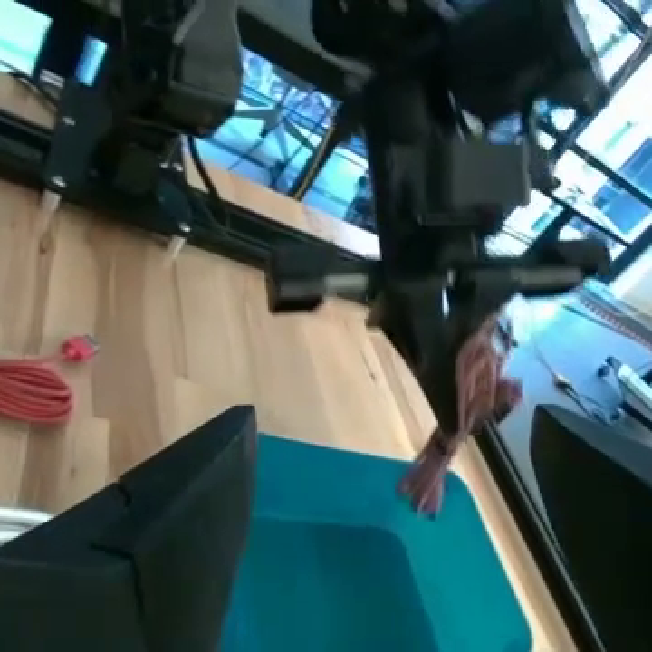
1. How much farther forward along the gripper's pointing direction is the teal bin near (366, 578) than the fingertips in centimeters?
20.7 cm.
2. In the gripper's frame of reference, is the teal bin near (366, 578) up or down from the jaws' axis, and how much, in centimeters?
23.5 cm down.
